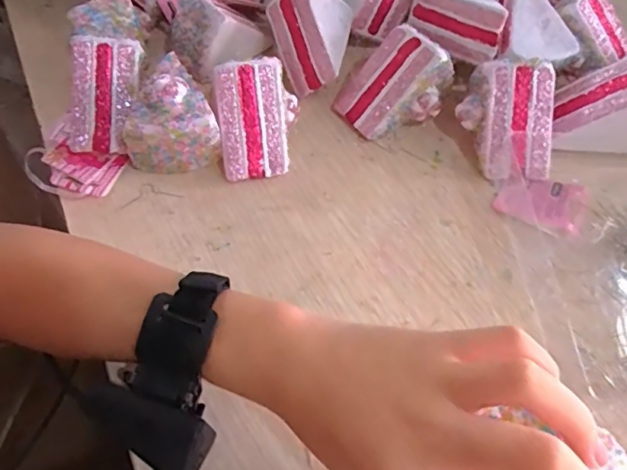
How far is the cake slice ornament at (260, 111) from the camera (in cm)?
38.7
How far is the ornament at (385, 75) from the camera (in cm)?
41.1
